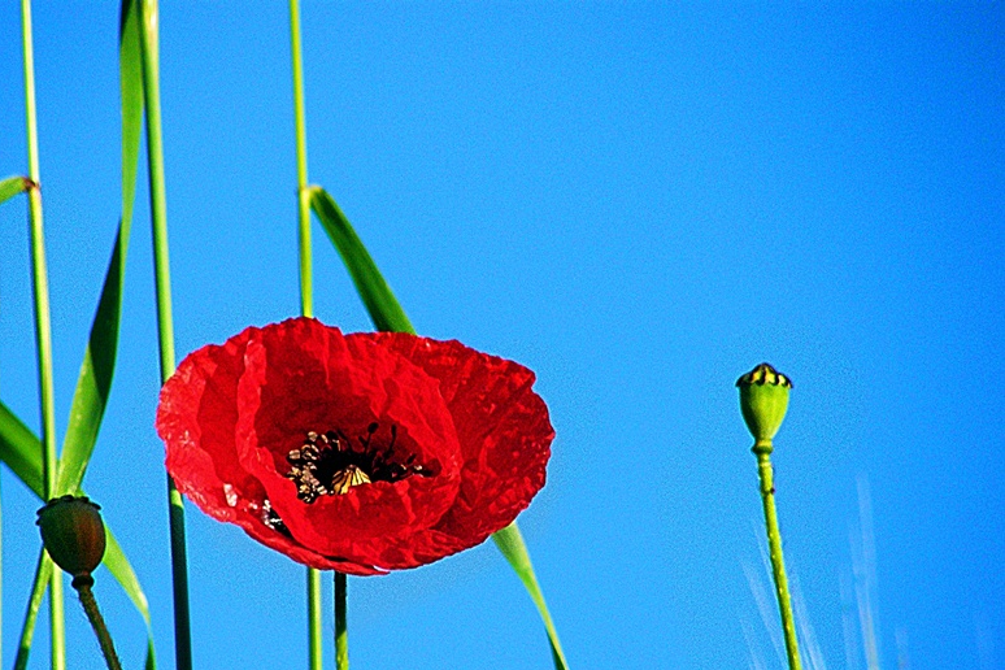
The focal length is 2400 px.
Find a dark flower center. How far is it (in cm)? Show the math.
Location: (346, 464)
Edges: (287, 473), (416, 457)
Apparent span = √((416 − 287)² + (473 − 457)²) = 130 px
Actual span ≈ 2.3 cm
Distance = focal length × actual span / apparent span = 2400 × 2.3 / 130 = 42.5 cm
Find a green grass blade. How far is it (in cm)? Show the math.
Location: (94, 377)
Edges: (68, 491), (122, 221)
Apparent span = √((122 − 68)² + (491 − 221)²) = 275 px
Actual span ≈ 4.8 cm
Distance = focal length × actual span / apparent span = 2400 × 4.8 / 275 = 41.9 cm
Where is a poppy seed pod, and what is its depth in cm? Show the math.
Location: (764, 403)
Edges: (762, 452), (765, 362)
Apparent span = √((765 − 762)² + (452 − 362)²) = 90 px
Actual span ≈ 1.4 cm
Distance = focal length × actual span / apparent span = 2400 × 1.4 / 90 = 37.3 cm
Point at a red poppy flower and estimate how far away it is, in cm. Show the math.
Location: (356, 443)
Edges: (157, 423), (547, 459)
Apparent span = √((547 − 157)² + (459 − 423)²) = 392 px
Actual span ≈ 6.6 cm
Distance = focal length × actual span / apparent span = 2400 × 6.6 / 392 = 40.4 cm
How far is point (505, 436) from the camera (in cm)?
40.7
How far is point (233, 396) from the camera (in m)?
0.405
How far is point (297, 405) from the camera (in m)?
0.418
